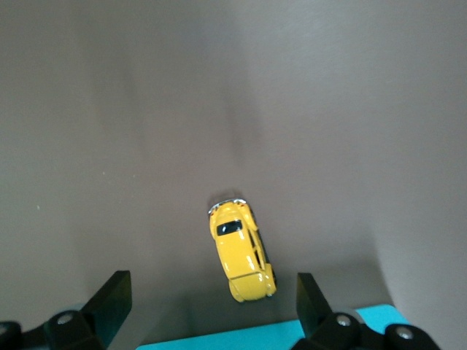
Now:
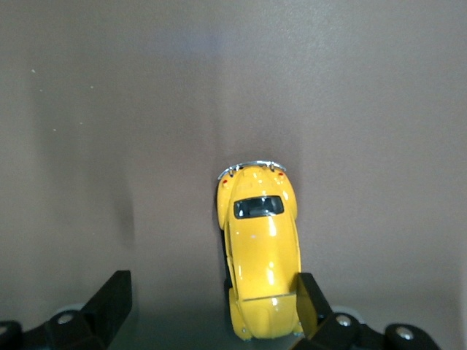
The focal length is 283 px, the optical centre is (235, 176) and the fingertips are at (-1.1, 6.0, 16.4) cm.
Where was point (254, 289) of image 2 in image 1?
[235, 272]
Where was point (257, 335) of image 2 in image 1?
[246, 298]
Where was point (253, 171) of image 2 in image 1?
[227, 206]
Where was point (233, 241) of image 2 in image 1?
[219, 248]
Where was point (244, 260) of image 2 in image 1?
[226, 257]
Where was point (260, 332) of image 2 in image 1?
[247, 297]
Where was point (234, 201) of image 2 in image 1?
[216, 226]
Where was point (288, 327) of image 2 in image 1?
[262, 292]
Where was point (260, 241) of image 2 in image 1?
[234, 246]
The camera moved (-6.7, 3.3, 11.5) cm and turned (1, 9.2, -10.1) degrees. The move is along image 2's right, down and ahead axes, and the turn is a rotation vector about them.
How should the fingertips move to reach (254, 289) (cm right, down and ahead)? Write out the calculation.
Match in image 1: (235, 272)
Lens distortion: small
With the camera's turn undone = (235, 272) rotated by (-1, -9.2, 10.1) degrees = (171, 274)
Parallax in x = 171 - 254 = -83 px
Pixels from centre = 171 - 235 = -64 px
Depth = (focal length · move right - pixels from centre · move ahead) / parallax = (283 · (-6.7) - (-64) · 11.5) / (-83) = (-1896.1 - (-736)) / (-83) = -1160.1 / (-83) = 14.0 cm
Right of the camera = (x - centre x) · depth / focal length = (254 - 235) · 14.0 / 283 = 0.9 cm
Down from the camera = (y - centre y) · depth / focal length = (289 - 176) · 14.0 / 283 = 5.6 cm
From the fingertips = (right, down, depth) - fingertips = (0.9, 5.6, 14.0) - (-1.1, 6.0, 16.4) = (2.0, -0.4, -2.4) cm
Between the fingers? maybe
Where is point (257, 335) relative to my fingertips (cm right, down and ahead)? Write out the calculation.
Match in image 1: (246, 298)
Lens distortion: small
With the camera's turn undone = (246, 298) rotated by (-1, -9.2, 10.1) degrees = (178, 301)
Parallax in x = 178 - 257 = -79 px
Pixels from centre = 178 - 235 = -57 px
Depth = (focal length · move right - pixels from centre · move ahead) / parallax = (283 · (-6.7) - (-57) · 11.5) / (-79) = (-1896.1 - (-655.5)) / (-79) = -1240.6 / (-79) = 15.7 cm
Right of the camera = (x - centre x) · depth / focal length = (257 - 235) · 15.7 / 283 = 1.2 cm
Down from the camera = (y - centre y) · depth / focal length = (335 - 176) · 15.7 / 283 = 8.8 cm
From the fingertips = (right, down, depth) - fingertips = (1.2, 8.8, 15.7) - (-1.1, 6.0, 16.4) = (2.3, 2.8, -0.7) cm
Between the fingers? no
